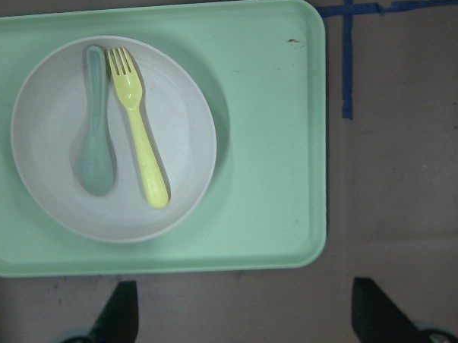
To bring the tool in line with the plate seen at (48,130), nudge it left.
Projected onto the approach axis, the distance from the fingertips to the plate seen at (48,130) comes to 7.8 in.
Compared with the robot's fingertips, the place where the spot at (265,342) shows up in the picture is lower.
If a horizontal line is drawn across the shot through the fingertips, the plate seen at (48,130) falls above it.
